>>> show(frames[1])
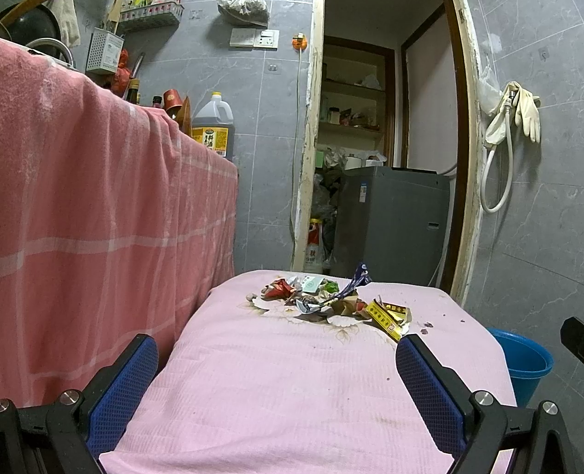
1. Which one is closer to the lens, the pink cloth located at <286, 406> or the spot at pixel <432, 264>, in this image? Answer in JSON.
{"result": "pink cloth located at <286, 406>"}
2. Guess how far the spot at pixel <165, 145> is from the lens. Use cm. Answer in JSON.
{"result_cm": 25.1}
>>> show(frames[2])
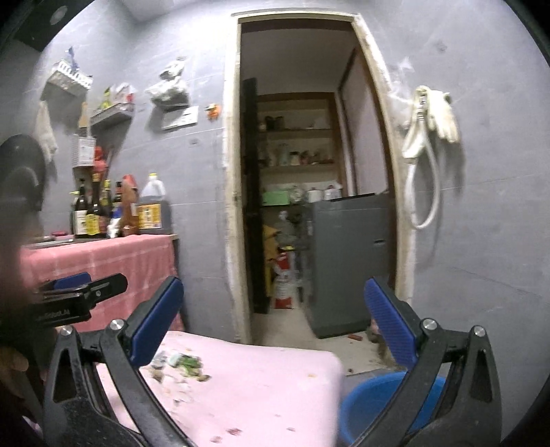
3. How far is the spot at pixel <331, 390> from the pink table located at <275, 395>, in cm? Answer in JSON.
{"result_cm": 9.0}
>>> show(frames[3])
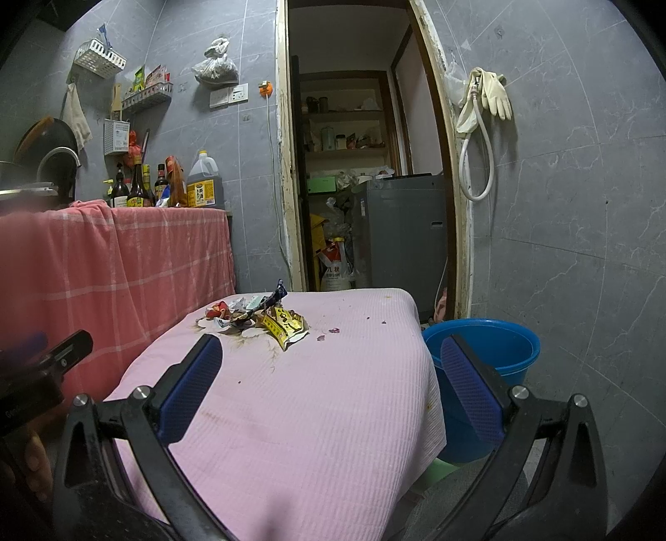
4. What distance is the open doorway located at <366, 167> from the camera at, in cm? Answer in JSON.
{"result_cm": 212.0}
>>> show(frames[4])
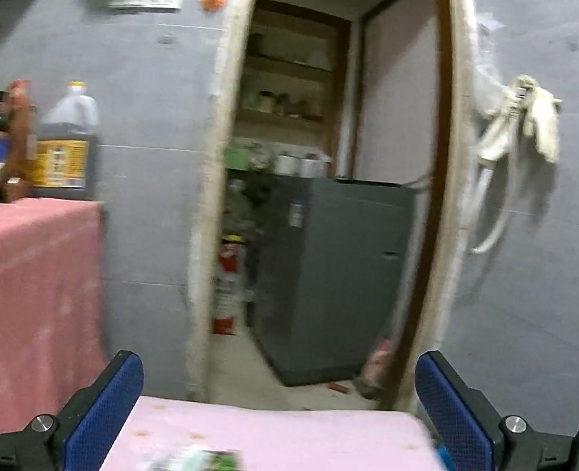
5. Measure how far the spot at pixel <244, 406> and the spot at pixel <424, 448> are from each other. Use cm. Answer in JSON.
{"result_cm": 91.0}
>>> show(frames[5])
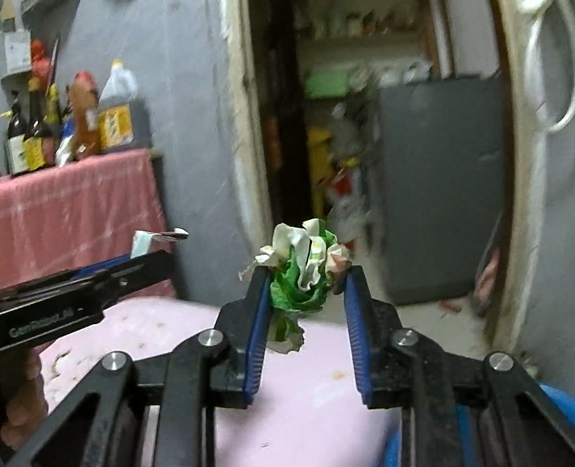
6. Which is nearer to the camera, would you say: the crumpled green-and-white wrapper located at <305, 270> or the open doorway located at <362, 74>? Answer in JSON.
{"result": "crumpled green-and-white wrapper"}
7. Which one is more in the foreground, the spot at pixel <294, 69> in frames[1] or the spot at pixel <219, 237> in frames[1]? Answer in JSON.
{"result": "spot at pixel <219, 237> in frames[1]"}
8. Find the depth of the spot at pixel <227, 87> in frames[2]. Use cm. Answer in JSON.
{"result_cm": 76.9}
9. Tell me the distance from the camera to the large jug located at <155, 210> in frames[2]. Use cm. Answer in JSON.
{"result_cm": 70.6}
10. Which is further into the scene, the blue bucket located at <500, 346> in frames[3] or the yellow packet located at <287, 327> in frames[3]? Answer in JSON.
{"result": "blue bucket"}
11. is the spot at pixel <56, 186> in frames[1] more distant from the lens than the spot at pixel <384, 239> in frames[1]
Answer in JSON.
{"result": false}
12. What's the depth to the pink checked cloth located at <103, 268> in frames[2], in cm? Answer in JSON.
{"result_cm": 36.8}
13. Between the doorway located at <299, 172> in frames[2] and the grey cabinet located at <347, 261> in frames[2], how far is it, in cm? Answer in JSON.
{"result_cm": 117.2}
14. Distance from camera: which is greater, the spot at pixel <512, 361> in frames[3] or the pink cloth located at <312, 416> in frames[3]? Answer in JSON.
{"result": "spot at pixel <512, 361> in frames[3]"}
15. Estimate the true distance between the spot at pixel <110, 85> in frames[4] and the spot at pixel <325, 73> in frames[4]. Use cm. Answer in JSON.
{"result_cm": 168.8}
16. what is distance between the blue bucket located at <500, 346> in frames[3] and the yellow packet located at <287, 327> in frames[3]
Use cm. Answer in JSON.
{"result_cm": 49.4}
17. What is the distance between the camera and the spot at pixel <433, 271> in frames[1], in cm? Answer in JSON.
{"result_cm": 139.1}
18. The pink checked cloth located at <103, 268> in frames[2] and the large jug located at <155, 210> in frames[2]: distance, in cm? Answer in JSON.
{"result_cm": 37.2}
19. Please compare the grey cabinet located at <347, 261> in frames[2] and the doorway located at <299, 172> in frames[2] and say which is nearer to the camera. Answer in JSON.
{"result": "grey cabinet"}
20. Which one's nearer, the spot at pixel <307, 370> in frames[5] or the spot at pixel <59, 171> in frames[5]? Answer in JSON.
{"result": "spot at pixel <307, 370> in frames[5]"}
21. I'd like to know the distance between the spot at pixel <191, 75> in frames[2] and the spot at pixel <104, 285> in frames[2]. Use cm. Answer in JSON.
{"result_cm": 100.1}
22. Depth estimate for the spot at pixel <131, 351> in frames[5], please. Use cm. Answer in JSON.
{"result_cm": 36.9}
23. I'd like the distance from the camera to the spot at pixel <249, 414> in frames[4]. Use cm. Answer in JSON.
{"result_cm": 37.9}
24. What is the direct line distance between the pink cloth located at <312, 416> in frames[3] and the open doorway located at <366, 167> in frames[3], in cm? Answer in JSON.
{"result_cm": 219.0}
